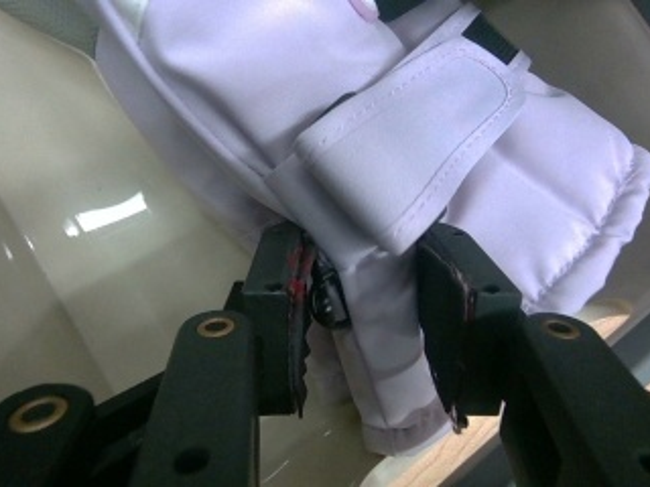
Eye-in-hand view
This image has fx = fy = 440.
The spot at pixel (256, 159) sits 10.1 cm from the camera.
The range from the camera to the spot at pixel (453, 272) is 7.5 cm.
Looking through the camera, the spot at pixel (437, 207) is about 8.9 cm away.
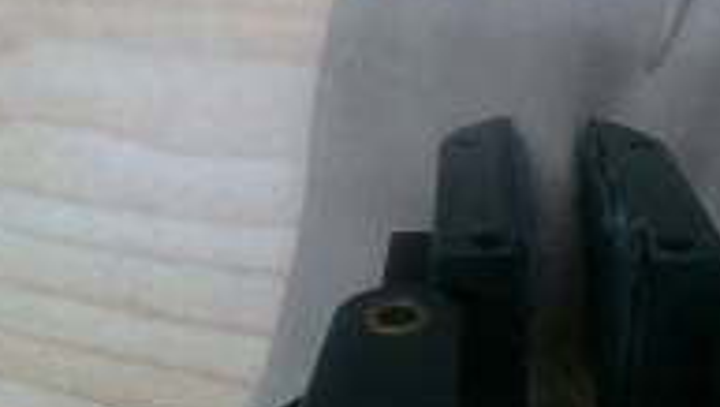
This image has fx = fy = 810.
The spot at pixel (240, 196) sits 13.7 cm from the camera.
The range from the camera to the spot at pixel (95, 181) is 14.4 cm.
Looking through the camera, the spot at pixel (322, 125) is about 12.4 cm away.
